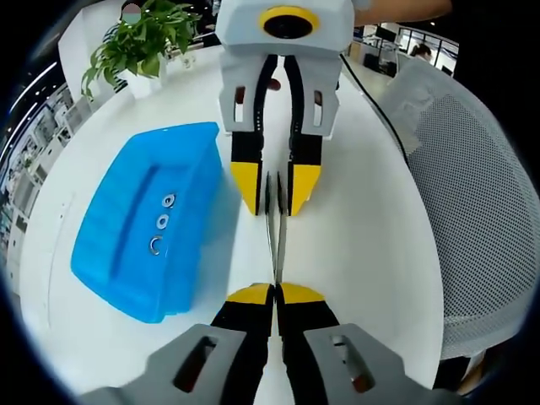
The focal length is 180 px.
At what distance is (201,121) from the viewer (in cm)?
24.8

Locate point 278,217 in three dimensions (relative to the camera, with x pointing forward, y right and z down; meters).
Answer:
(0.155, 0.005, 0.012)

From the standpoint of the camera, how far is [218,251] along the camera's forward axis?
0.453 ft

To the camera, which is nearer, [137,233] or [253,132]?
[253,132]

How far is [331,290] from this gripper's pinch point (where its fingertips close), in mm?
41

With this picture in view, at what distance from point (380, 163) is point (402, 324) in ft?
0.606

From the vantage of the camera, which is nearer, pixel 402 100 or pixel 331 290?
pixel 331 290

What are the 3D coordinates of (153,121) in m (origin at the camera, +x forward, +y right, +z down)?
(0.271, -0.239, -0.165)

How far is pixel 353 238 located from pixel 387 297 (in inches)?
2.48

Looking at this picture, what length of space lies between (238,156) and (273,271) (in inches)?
3.52

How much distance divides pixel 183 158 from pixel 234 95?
0.362ft

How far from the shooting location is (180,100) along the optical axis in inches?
12.26

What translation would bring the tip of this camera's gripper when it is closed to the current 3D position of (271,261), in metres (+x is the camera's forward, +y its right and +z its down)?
(0.019, -0.005, -0.013)

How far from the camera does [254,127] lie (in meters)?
0.116

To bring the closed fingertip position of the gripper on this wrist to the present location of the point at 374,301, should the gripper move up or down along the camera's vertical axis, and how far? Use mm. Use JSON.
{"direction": "down", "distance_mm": 21}

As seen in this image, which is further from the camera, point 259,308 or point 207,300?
point 207,300

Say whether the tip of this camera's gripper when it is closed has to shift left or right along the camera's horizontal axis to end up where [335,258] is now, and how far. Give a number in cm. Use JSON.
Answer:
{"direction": "right", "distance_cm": 4.7}

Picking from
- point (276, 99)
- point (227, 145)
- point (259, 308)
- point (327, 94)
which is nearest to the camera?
point (259, 308)

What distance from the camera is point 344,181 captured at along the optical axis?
0.176 m

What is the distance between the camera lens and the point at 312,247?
0.139 m

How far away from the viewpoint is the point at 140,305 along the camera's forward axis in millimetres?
75

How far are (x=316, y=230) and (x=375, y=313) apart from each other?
3.50 inches

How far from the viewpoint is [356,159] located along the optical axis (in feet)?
0.639

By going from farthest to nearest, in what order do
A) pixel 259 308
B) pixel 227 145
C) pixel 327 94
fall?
pixel 227 145
pixel 327 94
pixel 259 308

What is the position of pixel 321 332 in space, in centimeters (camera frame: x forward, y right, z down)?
(5.3, 1.8, 4.9)

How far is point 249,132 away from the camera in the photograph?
11.7 centimetres

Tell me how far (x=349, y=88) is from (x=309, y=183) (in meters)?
0.369
